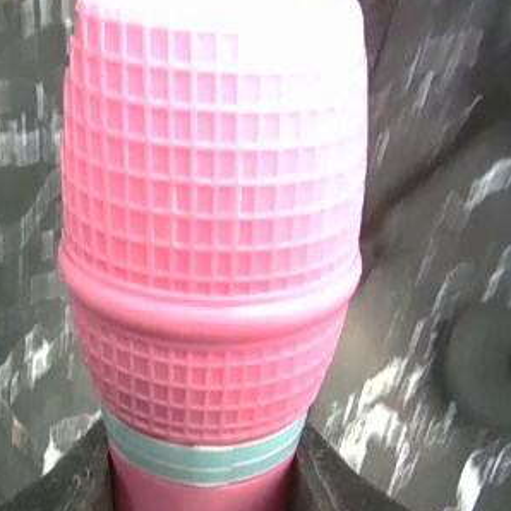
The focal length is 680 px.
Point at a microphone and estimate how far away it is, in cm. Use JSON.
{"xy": [216, 96], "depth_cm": 7.3}
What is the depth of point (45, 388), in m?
0.449
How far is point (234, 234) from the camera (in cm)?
8.1
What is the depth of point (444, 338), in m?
0.507
